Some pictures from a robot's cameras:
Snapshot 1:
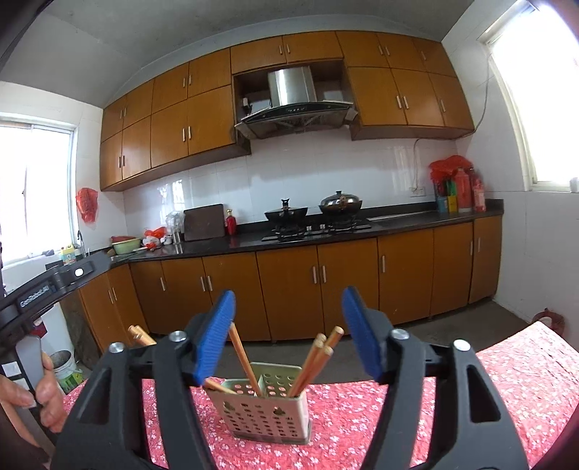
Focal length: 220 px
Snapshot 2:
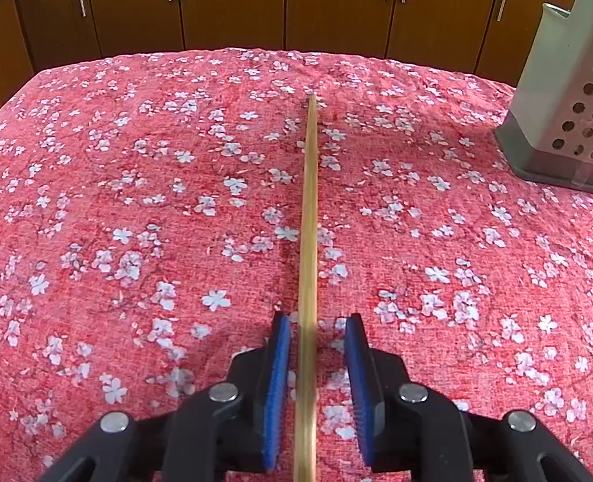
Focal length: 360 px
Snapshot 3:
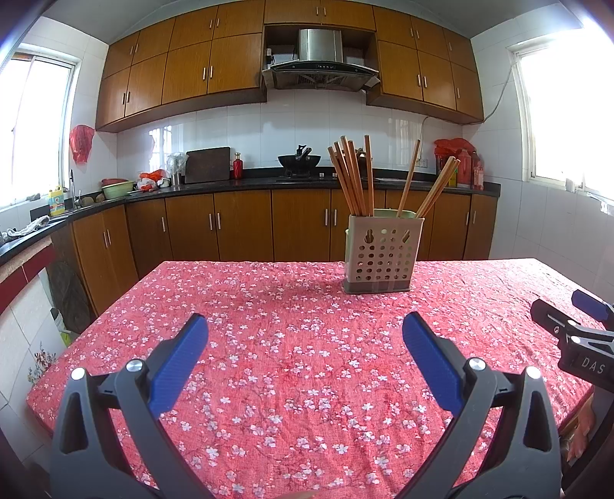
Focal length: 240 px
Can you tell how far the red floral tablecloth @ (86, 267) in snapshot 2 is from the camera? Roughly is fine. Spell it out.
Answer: fifteen centimetres
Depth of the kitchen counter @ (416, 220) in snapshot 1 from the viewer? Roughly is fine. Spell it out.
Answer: one hundred forty-two centimetres
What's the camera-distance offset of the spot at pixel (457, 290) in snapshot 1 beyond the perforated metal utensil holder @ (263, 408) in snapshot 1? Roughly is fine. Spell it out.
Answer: one hundred eight centimetres
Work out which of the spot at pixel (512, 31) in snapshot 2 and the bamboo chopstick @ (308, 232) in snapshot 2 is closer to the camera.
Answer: the bamboo chopstick @ (308, 232) in snapshot 2
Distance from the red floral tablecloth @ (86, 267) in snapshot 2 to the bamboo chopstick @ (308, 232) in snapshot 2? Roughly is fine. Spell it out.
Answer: eleven centimetres
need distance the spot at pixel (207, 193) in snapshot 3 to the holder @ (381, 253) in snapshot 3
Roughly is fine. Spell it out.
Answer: one hundred thirty-six centimetres
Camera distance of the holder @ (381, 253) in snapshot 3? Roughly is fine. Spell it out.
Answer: forty centimetres
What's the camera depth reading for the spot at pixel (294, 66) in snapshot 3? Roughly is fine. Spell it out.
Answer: one hundred thirty-one centimetres
